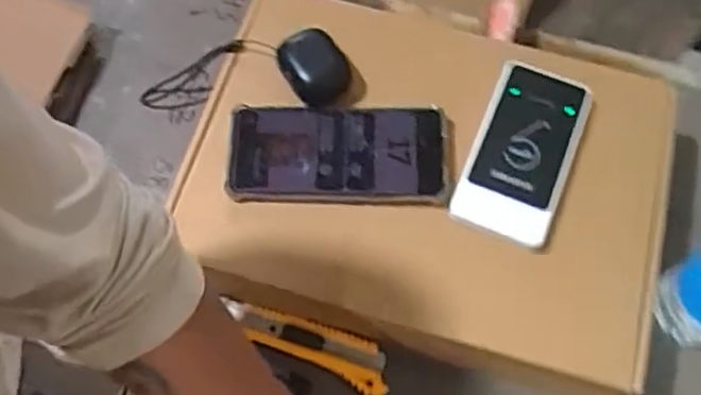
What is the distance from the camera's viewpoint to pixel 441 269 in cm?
50.7

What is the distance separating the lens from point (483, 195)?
20.33 inches

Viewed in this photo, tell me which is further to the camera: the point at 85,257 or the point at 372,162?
the point at 372,162

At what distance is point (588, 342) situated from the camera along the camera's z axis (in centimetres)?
48.9

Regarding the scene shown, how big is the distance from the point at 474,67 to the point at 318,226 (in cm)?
18.7

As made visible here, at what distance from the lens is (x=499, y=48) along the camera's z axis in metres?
0.572

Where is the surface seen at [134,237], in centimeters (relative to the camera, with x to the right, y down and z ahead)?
(-10.4, 1.9, 33.7)

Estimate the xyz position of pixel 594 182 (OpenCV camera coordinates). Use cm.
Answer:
(18.6, -1.2, 53.8)

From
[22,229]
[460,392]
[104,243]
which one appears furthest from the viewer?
[460,392]

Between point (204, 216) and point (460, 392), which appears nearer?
point (204, 216)

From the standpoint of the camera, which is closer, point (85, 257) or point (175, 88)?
point (85, 257)

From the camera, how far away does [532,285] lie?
0.501 meters

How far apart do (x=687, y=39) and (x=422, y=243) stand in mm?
1148

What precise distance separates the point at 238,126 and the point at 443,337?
22.0cm

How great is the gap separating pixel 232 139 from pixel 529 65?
0.792 feet

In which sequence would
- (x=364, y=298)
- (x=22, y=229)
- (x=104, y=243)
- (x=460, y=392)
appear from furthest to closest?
(x=460, y=392), (x=364, y=298), (x=104, y=243), (x=22, y=229)

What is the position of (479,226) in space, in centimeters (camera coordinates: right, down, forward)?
(9.4, 2.1, 51.5)

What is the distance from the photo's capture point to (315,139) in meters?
0.529

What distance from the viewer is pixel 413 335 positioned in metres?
0.502

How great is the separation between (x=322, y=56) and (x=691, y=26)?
1179 mm

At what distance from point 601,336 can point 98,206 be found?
13.72 inches

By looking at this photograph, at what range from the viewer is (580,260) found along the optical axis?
1.682 feet

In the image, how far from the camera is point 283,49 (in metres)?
0.541
